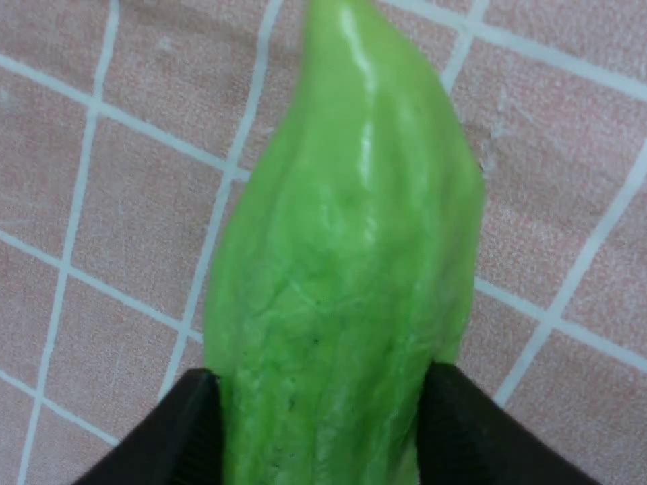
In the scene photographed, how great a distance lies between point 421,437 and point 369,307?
35 mm

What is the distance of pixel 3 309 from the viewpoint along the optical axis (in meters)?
0.182

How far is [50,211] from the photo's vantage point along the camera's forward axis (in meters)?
0.167

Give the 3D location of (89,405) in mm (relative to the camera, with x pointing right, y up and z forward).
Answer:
(-71, -49, 182)

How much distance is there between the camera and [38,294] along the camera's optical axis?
0.577 feet

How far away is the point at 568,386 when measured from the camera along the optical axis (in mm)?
139

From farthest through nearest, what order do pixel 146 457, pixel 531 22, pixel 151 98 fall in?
pixel 151 98, pixel 531 22, pixel 146 457

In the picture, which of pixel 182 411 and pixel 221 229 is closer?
pixel 182 411

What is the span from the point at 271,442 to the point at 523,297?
68mm

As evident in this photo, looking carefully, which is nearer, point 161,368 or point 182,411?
point 182,411

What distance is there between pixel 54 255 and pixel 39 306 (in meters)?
0.018

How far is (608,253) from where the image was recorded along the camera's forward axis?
0.130 m

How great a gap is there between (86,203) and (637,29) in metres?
0.134

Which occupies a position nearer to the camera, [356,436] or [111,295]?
[356,436]

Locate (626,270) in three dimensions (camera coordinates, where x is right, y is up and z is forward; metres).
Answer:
(0.063, -0.006, 0.130)

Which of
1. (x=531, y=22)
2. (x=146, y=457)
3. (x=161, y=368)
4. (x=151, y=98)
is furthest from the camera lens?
(x=161, y=368)

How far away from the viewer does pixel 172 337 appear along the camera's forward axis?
0.545 ft

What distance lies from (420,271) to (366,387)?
21mm

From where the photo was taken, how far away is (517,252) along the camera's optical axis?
135 mm

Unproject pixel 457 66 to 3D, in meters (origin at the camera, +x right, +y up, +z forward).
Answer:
(0.027, 0.036, 0.128)

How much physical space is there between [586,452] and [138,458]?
0.106 meters

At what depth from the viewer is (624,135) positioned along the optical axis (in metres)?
0.123

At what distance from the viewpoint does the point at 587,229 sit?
130mm
